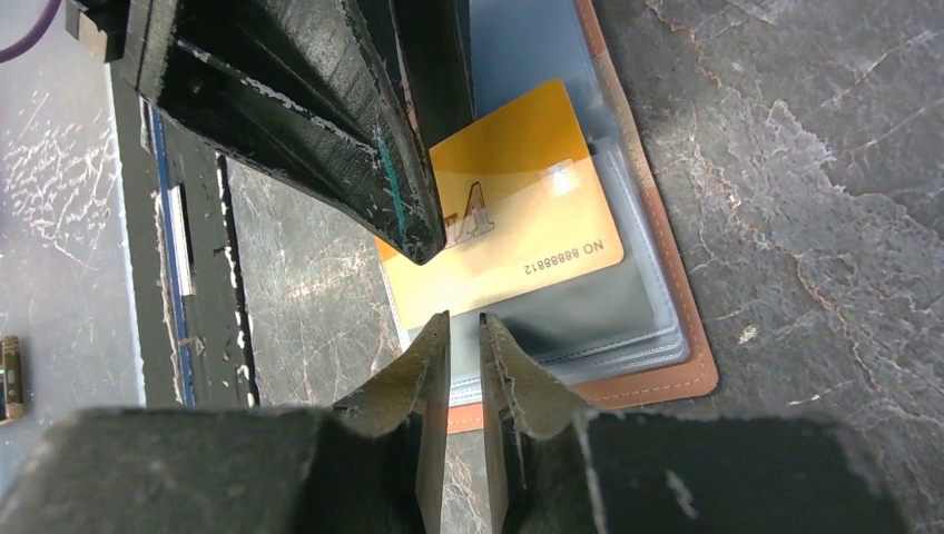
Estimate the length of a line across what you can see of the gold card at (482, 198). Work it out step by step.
Real size: about 5.4 cm
Endpoints: (460, 131), (515, 294)
Apparent size = sqrt((515 - 460)^2 + (294 - 131)^2) = 172 px
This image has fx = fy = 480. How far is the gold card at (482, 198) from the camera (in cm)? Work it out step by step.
Distance from the camera = focal length * real size / apparent size = 480 * 5.4 / 172 = 15.1 cm
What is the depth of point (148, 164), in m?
0.31
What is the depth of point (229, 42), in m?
0.11
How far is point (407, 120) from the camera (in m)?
0.11
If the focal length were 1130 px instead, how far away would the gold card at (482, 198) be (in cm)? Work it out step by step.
Distance from the camera = focal length * real size / apparent size = 1130 * 5.4 / 172 = 35.5 cm
